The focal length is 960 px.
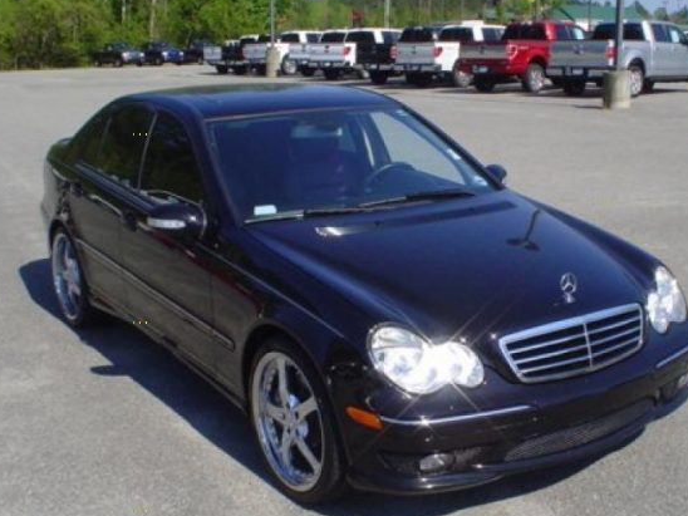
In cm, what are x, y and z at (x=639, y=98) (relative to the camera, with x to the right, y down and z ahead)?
(761, -410, 2439)

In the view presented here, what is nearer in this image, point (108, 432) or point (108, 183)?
point (108, 432)

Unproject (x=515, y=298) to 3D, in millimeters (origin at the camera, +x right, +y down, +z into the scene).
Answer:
(678, 159, 3772)

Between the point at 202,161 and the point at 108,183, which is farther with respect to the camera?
the point at 108,183

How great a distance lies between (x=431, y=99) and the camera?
26.0 meters

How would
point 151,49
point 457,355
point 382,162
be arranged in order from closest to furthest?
1. point 457,355
2. point 382,162
3. point 151,49

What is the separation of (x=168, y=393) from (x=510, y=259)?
2.07 m

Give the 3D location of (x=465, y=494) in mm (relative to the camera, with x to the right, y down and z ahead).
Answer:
(495, 964, 3900)

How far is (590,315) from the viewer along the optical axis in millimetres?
3747

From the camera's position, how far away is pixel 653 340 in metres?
3.95

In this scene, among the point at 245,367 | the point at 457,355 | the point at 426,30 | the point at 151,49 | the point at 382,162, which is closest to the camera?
the point at 457,355

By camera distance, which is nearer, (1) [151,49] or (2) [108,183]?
(2) [108,183]

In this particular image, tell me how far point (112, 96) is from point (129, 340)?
25053mm

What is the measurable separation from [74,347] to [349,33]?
3108cm

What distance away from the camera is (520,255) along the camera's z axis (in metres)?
4.15

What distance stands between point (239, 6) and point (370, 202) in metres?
63.9

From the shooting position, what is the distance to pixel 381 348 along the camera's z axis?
138 inches

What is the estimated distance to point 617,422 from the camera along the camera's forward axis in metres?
3.73

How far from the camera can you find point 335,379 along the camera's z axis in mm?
3553

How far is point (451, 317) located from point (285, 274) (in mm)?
737

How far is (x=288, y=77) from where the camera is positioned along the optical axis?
39479mm

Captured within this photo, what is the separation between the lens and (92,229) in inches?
230

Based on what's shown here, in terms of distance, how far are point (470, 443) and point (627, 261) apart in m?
1.41
